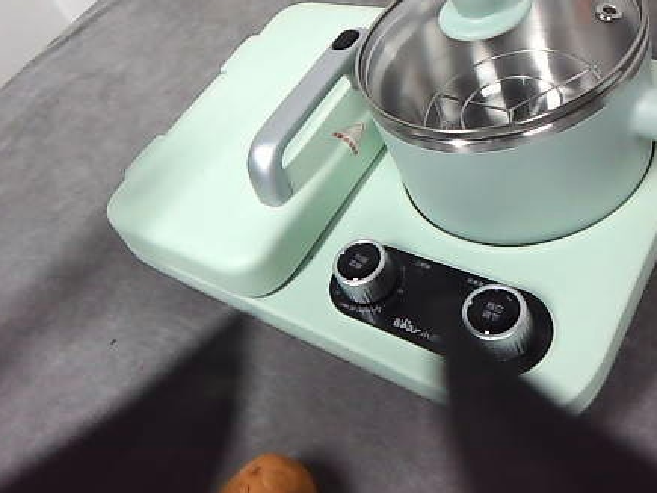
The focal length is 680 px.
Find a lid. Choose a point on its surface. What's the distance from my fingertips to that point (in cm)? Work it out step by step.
Where the fingertips would meet: at (342, 330), depth ~ 12.3 cm
Lid: at (503, 47), depth ~ 35.9 cm
Forward = object depth - fingertip depth = 35.9 - 12.3 = 23.6 cm
Right of the fingertips ~ 8.7 cm
Down from the fingertips ~ -9.3 cm
Straight-line distance = sqrt(forward**2 + right**2 + down**2) = sqrt(23.6**2 + 8.7**2 + (-9.3)**2) = 26.8 cm
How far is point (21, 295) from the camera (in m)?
0.60
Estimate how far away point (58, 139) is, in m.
0.76
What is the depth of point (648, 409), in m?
0.36
